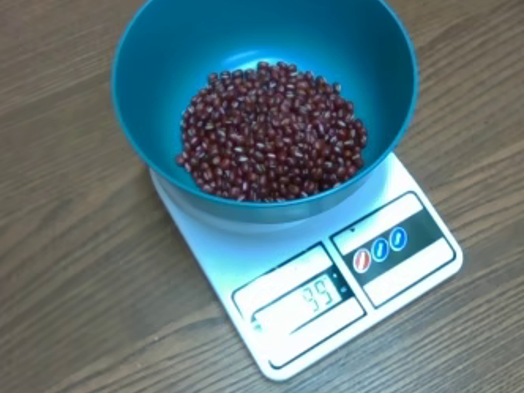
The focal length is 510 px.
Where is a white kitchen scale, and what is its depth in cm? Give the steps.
Pixel: (313, 276)
Edges: (210, 280), (404, 169)
Apparent span = √((404 − 210)² + (280 − 169)²) = 224 px
True span ≈ 15.0 cm
Distance from the camera = focal length × true span / apparent span = 510 × 15.0 / 224 = 34.2 cm
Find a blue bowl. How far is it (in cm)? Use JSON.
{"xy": [229, 18], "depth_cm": 33.4}
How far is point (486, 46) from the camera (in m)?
0.425
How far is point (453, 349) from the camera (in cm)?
33.4
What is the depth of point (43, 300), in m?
0.335
